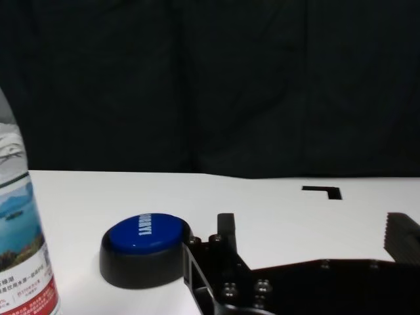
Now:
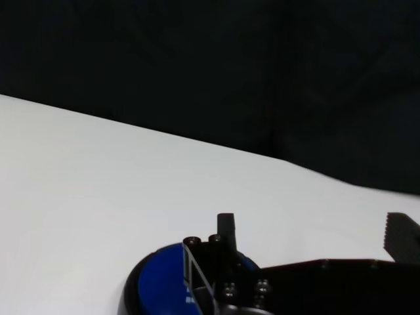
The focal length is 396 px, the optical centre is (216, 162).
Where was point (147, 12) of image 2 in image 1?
[84, 83]
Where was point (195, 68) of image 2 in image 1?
[126, 118]
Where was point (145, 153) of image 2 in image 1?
[97, 185]
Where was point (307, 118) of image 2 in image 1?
[211, 140]
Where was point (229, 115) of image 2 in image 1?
[157, 148]
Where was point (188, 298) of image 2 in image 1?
[140, 233]
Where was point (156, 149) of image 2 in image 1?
[105, 181]
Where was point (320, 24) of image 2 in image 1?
[205, 76]
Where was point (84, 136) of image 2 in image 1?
[46, 182]
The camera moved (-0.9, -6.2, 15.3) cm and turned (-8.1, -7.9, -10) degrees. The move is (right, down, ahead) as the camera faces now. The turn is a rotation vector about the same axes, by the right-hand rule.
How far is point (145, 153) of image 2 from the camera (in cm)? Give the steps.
Same point in image 1: (97, 185)
Lens distortion: small
Corrected for the turn = (97, 185) rotated by (8.1, 7.9, 10) degrees = (157, 113)
Parallax in y = 113 - 153 = -40 px
Pixels from centre = 113 - 162 = -49 px
Depth = (focal length · move down - pixels from centre · move ahead) / parallax = (396 · (-6.2) - (-49) · 15.3) / (-40) = (-2455.2 - (-749.7)) / (-40) = -1705.5 / (-40) = 42.6 cm
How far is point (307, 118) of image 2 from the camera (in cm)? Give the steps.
Same point in image 1: (211, 140)
Lens distortion: small
Corrected for the turn = (211, 140) rotated by (8.1, 7.9, 10) degrees = (275, 87)
Parallax in x = 275 - 307 = -32 px
Pixels from centre = 275 - 216 = 59 px
Depth = (focal length · move right - pixels from centre · move ahead) / parallax = (396 · (-0.9) - 59 · 15.3) / (-32) = (-356.4 - 902.7) / (-32) = -1259.1 / (-32) = 39.3 cm
